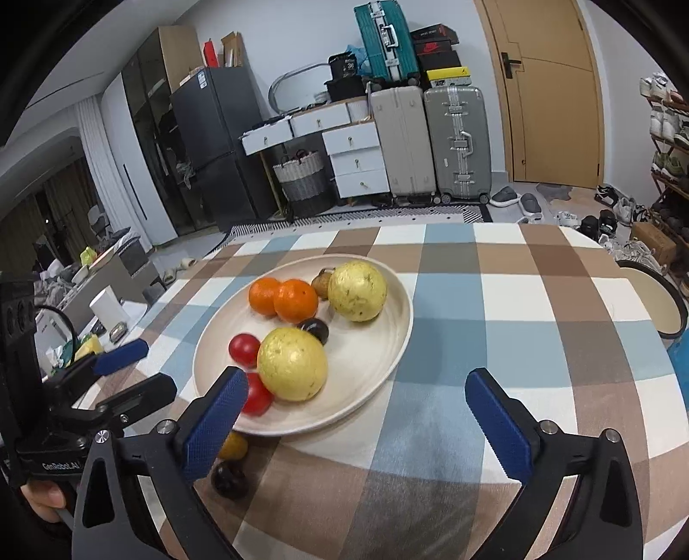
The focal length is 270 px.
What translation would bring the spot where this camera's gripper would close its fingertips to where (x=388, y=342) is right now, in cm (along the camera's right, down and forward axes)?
(2.4, -0.1, 7.6)

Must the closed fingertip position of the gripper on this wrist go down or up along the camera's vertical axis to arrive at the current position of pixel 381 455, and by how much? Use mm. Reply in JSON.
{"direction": "down", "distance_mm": 61}

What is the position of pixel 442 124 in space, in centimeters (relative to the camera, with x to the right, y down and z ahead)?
(49.4, -100.7, 123.5)

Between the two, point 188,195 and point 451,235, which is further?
point 188,195

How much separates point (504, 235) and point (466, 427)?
0.254m

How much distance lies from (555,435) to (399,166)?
1731 mm

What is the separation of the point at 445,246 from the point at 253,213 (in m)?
2.047

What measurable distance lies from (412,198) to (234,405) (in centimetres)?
178.1

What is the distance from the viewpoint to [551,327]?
0.582ft

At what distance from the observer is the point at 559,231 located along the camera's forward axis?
27.6 cm

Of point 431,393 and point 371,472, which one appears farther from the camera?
point 431,393

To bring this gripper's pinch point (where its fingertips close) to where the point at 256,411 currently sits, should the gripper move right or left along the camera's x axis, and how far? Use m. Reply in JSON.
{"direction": "left", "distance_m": 0.074}

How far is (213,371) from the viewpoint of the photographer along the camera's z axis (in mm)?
212

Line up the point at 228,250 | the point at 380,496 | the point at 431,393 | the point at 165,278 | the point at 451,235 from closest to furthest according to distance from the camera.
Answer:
the point at 380,496, the point at 431,393, the point at 451,235, the point at 228,250, the point at 165,278

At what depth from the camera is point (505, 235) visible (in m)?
0.295

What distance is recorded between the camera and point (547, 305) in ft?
0.641

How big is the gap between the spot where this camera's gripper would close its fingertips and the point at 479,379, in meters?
0.059

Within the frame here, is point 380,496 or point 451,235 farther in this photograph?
point 451,235

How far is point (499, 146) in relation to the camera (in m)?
1.571

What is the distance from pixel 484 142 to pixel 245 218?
6.254ft

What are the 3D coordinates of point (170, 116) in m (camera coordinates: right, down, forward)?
(-1.757, -1.711, 1.559)

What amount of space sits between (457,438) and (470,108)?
1619 millimetres

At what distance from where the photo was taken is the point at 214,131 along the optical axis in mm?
1525

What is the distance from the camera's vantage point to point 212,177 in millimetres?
1829

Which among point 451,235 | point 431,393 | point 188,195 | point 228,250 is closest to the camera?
point 431,393

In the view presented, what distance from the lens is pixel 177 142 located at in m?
1.753

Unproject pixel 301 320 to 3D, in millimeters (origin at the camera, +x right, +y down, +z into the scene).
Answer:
(-50, 20, 235)
